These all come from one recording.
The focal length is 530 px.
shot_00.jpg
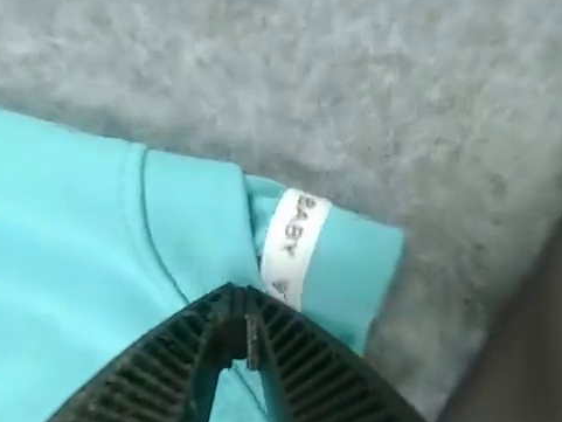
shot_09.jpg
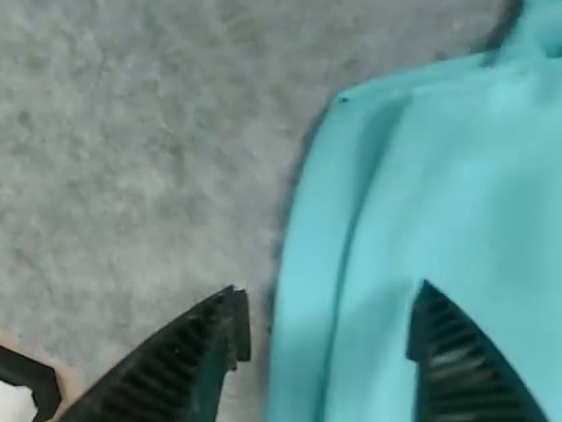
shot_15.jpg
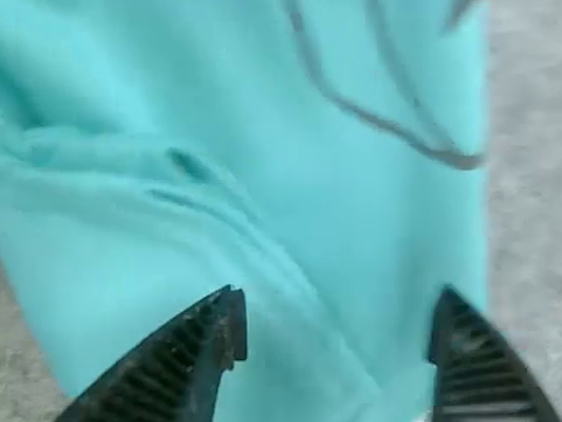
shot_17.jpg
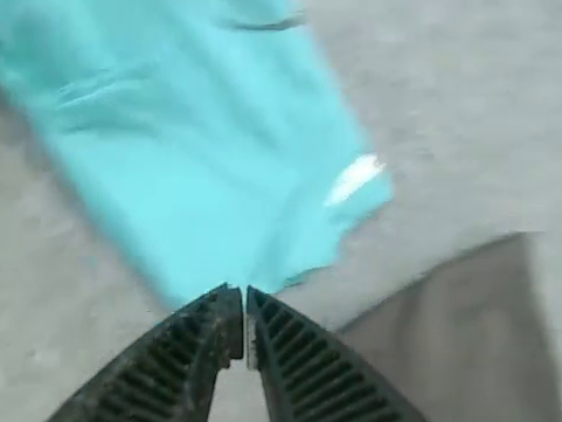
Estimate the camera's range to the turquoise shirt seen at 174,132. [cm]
26.4
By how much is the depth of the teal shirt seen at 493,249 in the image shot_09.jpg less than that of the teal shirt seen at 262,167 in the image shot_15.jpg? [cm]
2.2
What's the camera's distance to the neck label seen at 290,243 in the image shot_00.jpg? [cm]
11.7
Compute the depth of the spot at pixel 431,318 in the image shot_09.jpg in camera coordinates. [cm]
11.2
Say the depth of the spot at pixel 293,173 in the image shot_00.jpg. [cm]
12.0
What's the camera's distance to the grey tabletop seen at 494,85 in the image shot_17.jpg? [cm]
33.3
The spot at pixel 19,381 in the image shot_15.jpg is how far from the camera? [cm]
16.8
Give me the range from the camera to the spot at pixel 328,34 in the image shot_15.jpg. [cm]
14.2
